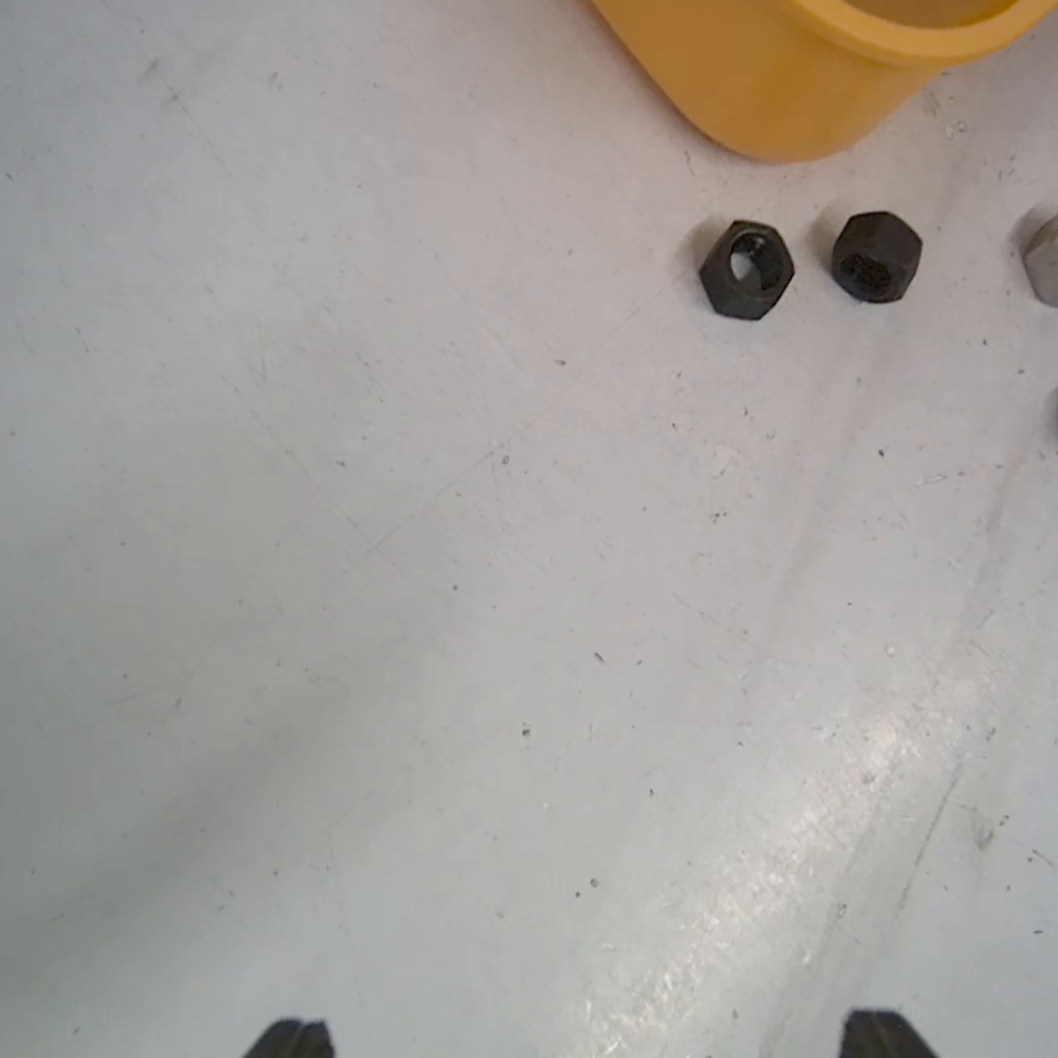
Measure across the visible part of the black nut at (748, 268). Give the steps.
Actual size: about 2.5 cm
Edge pixels: (720, 312), (775, 229)
Size in the image = sqrt((775 - 720)^2 + (312 - 229)^2) = 100 px
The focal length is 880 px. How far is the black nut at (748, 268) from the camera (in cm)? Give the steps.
Depth = focal length * actual size / size in the image = 880 * 2.5 / 100 = 22.0 cm
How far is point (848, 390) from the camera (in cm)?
24.0
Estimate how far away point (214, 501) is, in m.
0.194
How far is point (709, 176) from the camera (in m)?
0.236
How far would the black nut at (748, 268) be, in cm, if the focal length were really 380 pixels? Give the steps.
Depth = focal length * actual size / size in the image = 380 * 2.5 / 100 = 9.5 cm
